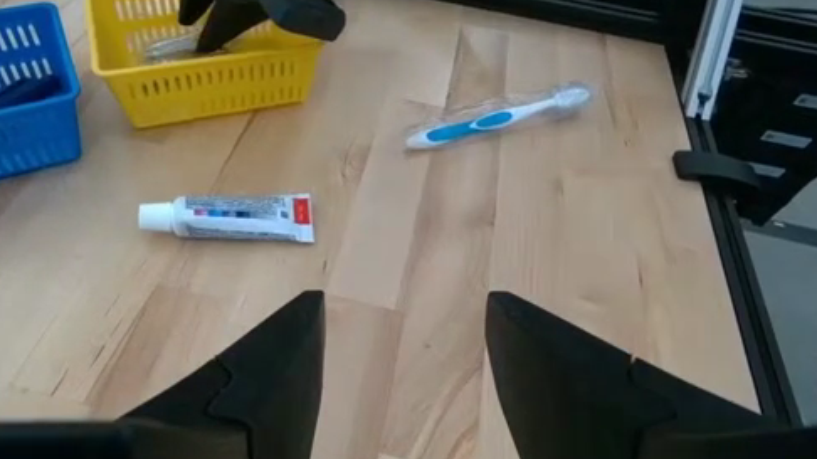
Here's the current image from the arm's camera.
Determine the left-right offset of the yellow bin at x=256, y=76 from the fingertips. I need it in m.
0.082 m to the left.
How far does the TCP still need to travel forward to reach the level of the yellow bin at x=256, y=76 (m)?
The yellow bin at x=256, y=76: 0.288 m.
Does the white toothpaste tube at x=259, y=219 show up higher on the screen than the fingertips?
Yes.
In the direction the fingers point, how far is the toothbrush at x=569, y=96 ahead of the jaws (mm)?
The toothbrush at x=569, y=96 is 340 mm ahead.
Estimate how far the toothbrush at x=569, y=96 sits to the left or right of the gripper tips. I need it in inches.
Approximately 6.1 in to the right.
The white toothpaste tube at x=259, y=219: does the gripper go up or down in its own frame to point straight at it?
Move down.
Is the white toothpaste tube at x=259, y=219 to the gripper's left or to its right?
Left for the white toothpaste tube at x=259, y=219.
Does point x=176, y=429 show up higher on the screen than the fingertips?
No.
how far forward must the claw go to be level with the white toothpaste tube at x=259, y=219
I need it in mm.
208 mm from the fingertips.
